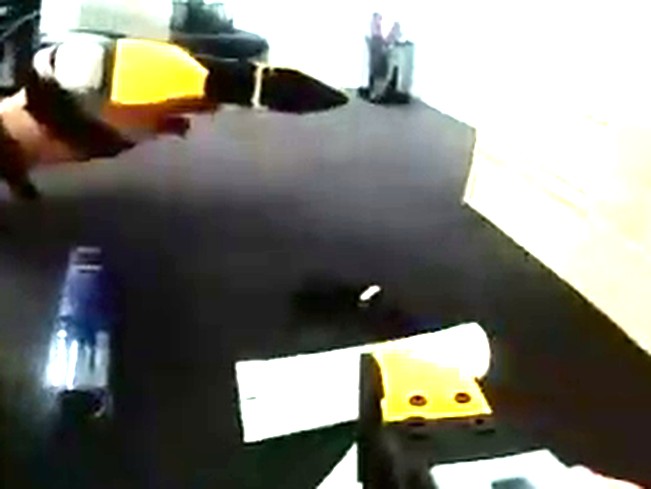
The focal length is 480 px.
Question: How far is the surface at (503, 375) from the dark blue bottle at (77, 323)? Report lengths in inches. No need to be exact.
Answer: roughly 8 inches

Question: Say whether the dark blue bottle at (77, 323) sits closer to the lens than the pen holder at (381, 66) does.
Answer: yes

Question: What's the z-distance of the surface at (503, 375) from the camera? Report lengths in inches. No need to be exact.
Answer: roughly 9 inches

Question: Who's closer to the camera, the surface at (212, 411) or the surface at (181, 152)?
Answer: the surface at (212, 411)

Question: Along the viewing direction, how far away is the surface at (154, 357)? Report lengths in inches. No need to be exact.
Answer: roughly 8 inches

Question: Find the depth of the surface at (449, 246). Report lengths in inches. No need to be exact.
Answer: roughly 14 inches

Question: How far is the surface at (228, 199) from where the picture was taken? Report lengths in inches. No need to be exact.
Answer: roughly 15 inches

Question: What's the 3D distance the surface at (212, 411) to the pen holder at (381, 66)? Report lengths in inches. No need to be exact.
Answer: roughly 25 inches

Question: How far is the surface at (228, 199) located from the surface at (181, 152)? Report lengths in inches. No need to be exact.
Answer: roughly 4 inches

